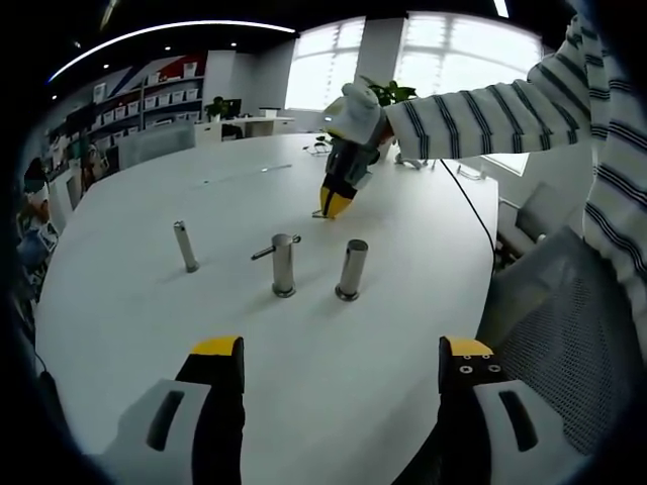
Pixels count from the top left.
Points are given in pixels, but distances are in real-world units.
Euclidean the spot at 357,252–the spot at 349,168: 162 mm
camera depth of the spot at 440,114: 236 mm
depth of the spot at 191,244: 253 mm
